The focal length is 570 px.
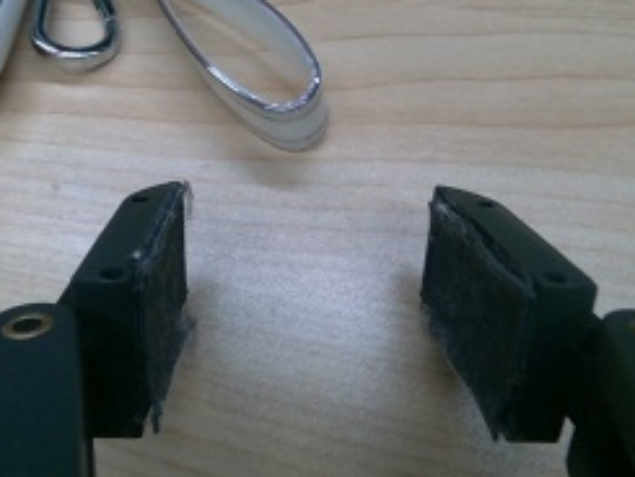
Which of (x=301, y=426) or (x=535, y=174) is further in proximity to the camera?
(x=535, y=174)

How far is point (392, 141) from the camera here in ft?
0.429

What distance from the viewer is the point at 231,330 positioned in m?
0.107

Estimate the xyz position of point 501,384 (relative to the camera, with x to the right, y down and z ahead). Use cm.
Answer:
(2.3, 1.9, 7.5)

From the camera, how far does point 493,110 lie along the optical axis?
0.137 meters

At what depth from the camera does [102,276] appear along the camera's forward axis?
0.067 m

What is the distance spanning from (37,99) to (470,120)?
0.104 metres

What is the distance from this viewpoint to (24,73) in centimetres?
13.3

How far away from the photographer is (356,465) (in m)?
0.099

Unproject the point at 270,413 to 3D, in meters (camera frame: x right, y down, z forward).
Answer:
(-0.009, 0.031, 0.101)

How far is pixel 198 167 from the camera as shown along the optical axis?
0.124m

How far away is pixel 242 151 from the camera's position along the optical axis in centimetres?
12.7

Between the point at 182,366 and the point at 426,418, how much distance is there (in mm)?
45

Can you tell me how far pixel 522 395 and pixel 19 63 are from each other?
135 millimetres

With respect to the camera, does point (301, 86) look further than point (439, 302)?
Yes

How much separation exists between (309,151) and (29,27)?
84mm

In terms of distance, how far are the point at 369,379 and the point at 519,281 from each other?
42mm

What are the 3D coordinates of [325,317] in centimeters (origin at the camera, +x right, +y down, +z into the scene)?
(0.1, 1.5, 11.0)

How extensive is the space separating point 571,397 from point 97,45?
125 mm

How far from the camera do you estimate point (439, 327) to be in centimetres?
10.5
